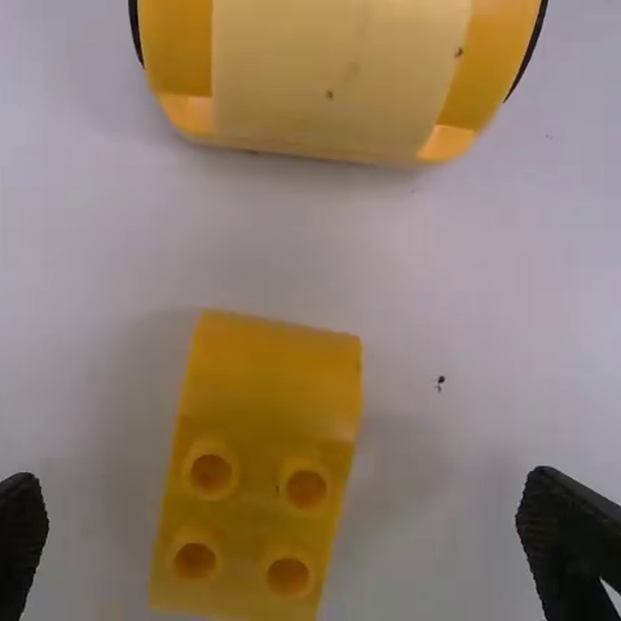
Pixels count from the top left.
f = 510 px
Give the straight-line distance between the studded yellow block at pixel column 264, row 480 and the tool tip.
1.2 cm.
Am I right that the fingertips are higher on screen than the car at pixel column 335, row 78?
No.
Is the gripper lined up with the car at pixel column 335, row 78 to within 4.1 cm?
No.
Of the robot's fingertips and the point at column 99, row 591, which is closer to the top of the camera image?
The robot's fingertips.
